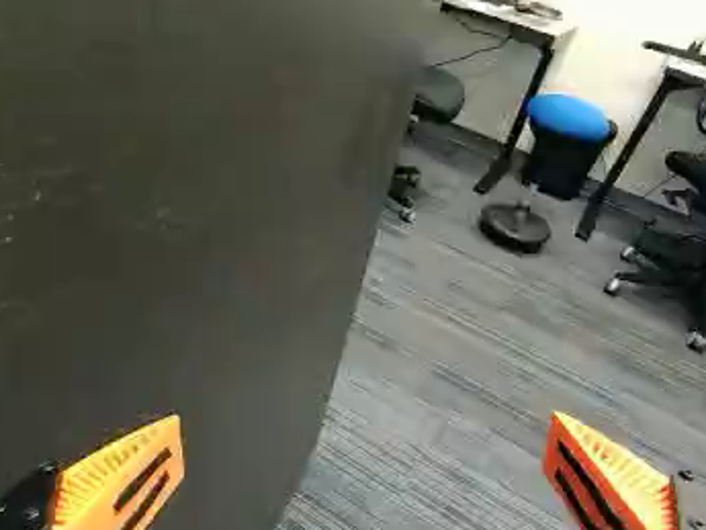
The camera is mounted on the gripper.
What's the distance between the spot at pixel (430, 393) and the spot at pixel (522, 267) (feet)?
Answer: Approximately 3.0 ft.
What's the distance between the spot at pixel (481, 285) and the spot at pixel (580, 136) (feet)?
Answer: Approximately 2.1 ft.
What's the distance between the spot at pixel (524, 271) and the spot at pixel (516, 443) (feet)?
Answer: Approximately 3.0 ft.
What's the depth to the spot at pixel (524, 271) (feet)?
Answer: Approximately 6.6 ft.
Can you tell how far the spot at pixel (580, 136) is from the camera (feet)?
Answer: Approximately 5.9 ft.
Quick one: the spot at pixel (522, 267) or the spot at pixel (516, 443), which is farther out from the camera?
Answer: The spot at pixel (522, 267).
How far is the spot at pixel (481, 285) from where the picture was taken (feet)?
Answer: Approximately 6.1 ft.
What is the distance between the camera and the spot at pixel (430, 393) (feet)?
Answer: Approximately 4.4 ft.
